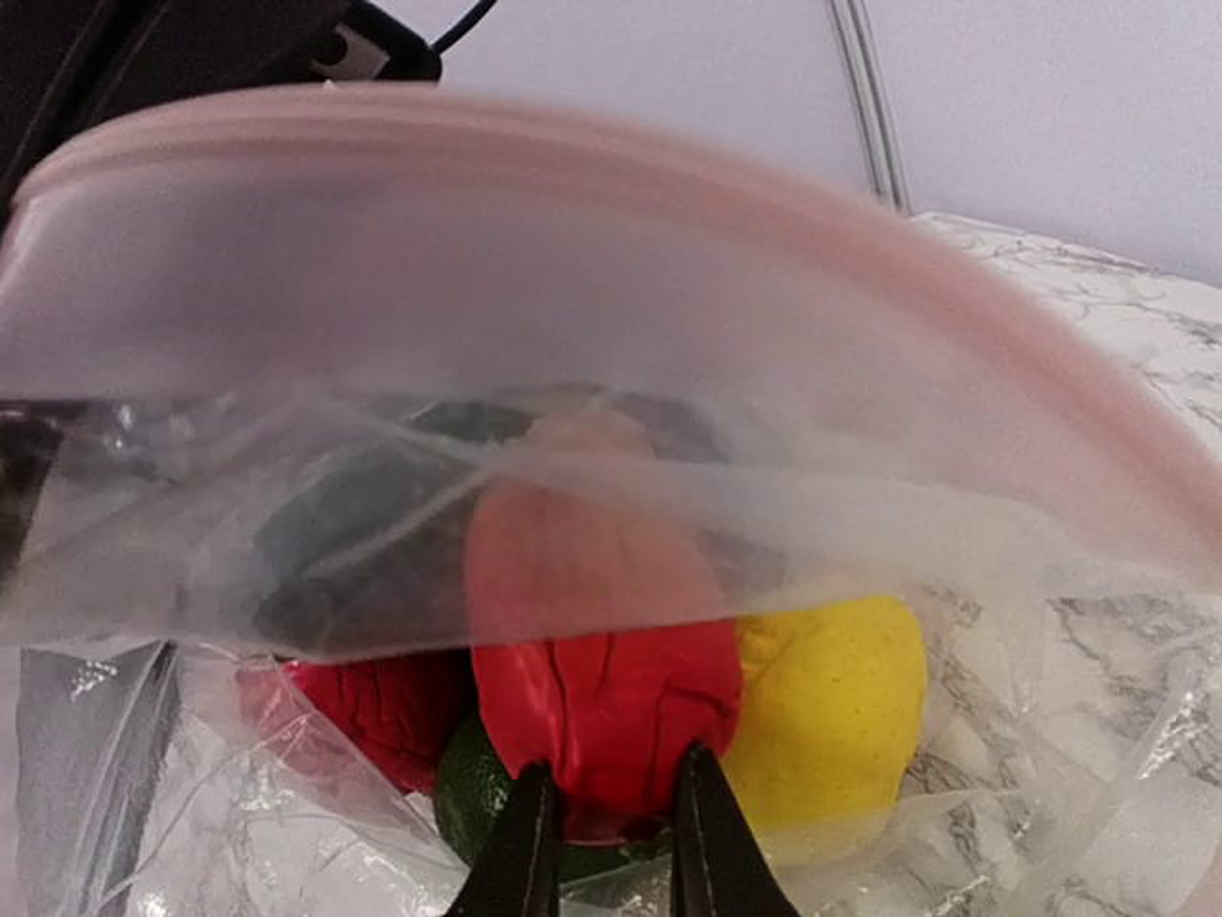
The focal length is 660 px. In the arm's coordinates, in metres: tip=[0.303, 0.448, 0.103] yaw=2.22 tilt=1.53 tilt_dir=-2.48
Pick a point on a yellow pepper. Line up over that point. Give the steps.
Yellow pepper: at (829, 726)
Where the gripper would land: (602, 787)
Offset right in the picture: about 0.041 m
Offset up in the picture: about 0.022 m
Picture right, in the arm's axes = (cos(yaw), sin(yaw)) = (cos(2.22), sin(2.22)) = (-0.605, 0.797)
Picture up, in the arm's axes = (-sin(yaw), cos(yaw)) = (-0.797, -0.605)
Move = offset right * picture right + offset up * picture up = 0.041 * (-0.605, 0.797) + 0.022 * (-0.797, -0.605) = (-0.042, 0.019) m
New position = tip + move = (0.303, 0.448) + (-0.042, 0.019) = (0.261, 0.467) m
Length of the move = sqrt((-0.042)^2 + 0.019^2) = 0.046 m
Lined up already (within 0.02 m)? 0.046 >= 0.02, so no
